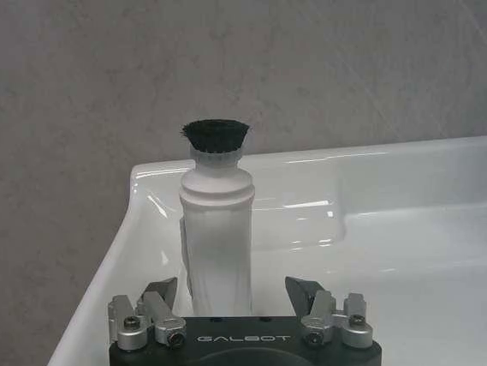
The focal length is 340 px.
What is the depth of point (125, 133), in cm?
36.4
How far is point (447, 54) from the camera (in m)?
0.326
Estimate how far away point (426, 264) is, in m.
0.298
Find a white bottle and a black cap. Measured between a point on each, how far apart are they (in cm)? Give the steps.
White bottle: pixel (216, 192), depth ≈ 16.1 cm
Black cap: pixel (212, 135), depth ≈ 15.9 cm
Gap in the image plane ≈ 2.7 cm
Depth gap = 16.1 - 15.9 = 0.2 cm
Distance = √(gap in the image plane² + depth gap²) = √(2.7² + 0.2²) = 2.7 cm
